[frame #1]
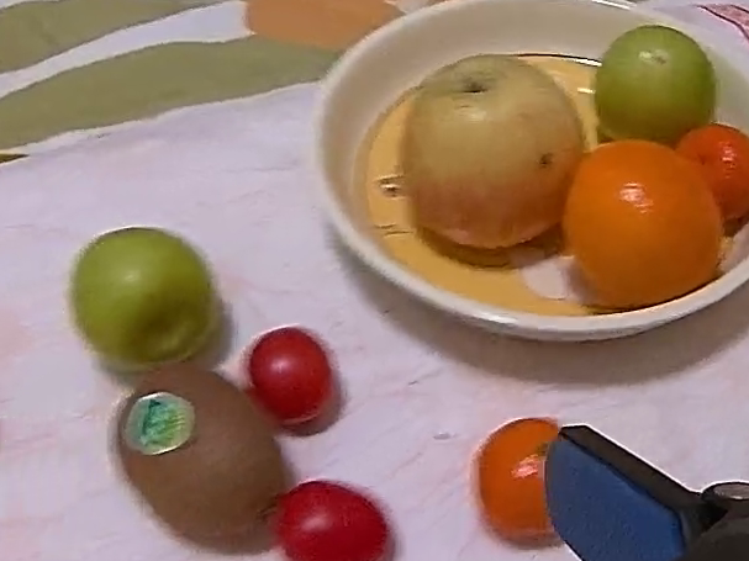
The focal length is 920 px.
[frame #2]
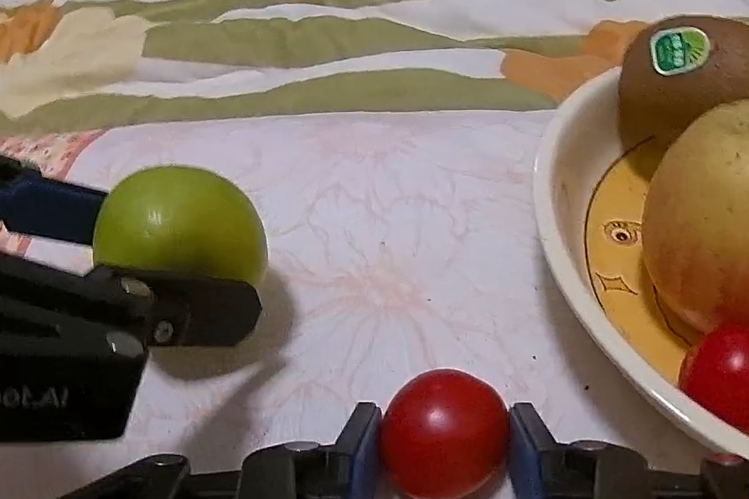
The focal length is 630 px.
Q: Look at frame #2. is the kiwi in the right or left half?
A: right
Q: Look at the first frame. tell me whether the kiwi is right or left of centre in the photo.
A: left
